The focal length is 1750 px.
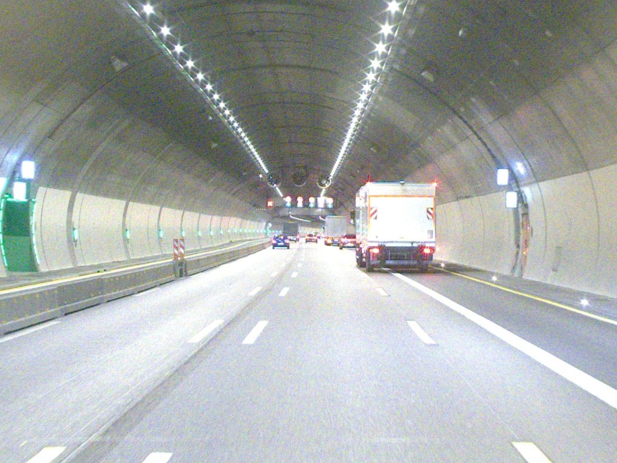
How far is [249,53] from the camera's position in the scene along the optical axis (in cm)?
6407

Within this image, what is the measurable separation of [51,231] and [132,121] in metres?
7.82

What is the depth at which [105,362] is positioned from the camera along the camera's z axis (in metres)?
19.9

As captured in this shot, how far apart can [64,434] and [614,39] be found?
69.7 ft

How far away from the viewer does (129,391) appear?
16.0 metres

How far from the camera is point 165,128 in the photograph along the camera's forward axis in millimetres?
78054

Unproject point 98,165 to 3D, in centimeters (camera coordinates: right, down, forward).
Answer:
(-827, -258, 6891)

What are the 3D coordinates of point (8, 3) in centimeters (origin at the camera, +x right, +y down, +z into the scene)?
(-646, -488, 3789)

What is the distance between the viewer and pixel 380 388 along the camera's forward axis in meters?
17.0

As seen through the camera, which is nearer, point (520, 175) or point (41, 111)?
point (41, 111)

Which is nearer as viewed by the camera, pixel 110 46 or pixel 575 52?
pixel 575 52

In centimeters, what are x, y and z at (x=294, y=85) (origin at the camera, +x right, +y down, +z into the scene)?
(-64, -654, 7873)

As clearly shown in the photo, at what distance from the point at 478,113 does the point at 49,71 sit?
16803 millimetres

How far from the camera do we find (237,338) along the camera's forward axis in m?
24.8

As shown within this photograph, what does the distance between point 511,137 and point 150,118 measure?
768 inches

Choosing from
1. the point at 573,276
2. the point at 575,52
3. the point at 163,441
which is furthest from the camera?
the point at 573,276

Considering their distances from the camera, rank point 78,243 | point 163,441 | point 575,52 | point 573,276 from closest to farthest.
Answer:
point 163,441, point 575,52, point 573,276, point 78,243

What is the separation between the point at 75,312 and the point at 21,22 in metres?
11.5

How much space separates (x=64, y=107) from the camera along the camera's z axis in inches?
2109

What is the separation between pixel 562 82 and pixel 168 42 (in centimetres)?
1780

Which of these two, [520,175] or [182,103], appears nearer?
[520,175]

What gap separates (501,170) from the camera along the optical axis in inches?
2551

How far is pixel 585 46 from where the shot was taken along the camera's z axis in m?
35.0
